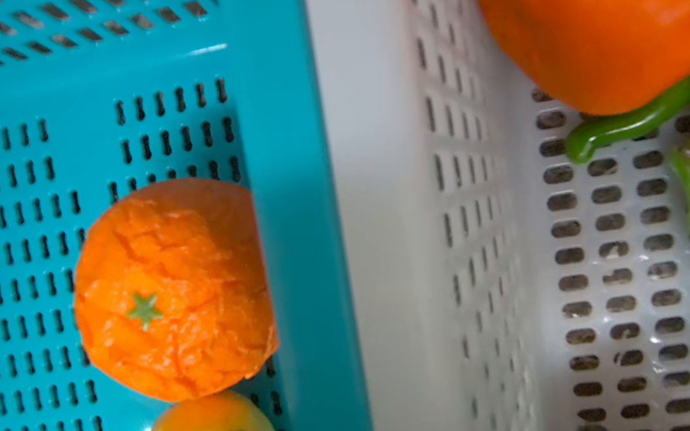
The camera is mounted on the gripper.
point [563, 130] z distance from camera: 14.7 cm
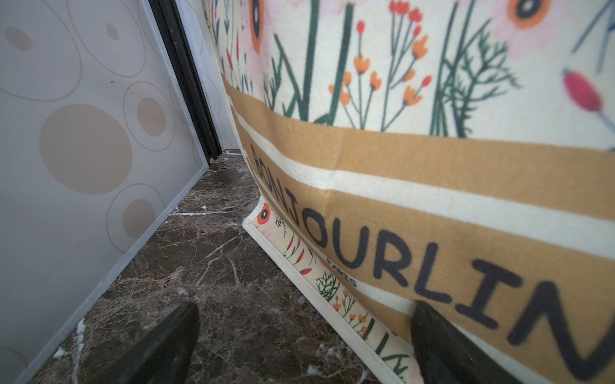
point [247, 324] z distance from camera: 19.5 cm
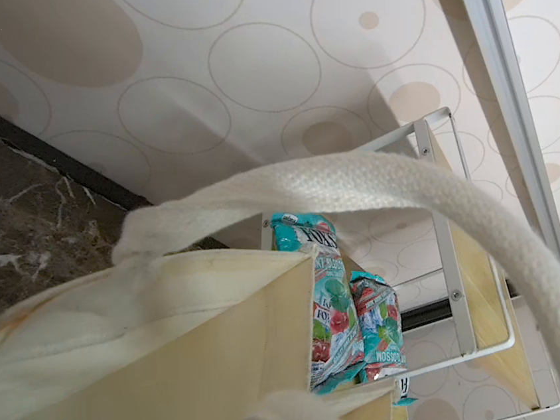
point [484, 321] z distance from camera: 28.4 cm
